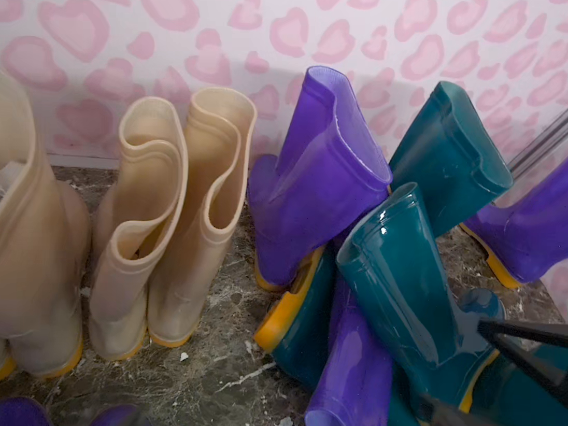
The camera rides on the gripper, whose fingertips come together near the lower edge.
To get the tool pointing straight at the smooth beige rubber boot at (221, 109), which way do I go and by how much? A rough figure will do.

left 6 centimeters, then up 4 centimeters

How far is the wide-mouthed beige boot at (151, 139) from where the fingertips are? A rough figure will do.

24 centimeters

How far to go forward till I'm level with the smooth beige rubber boot at (221, 109)? A rough figure will do.

26 centimeters

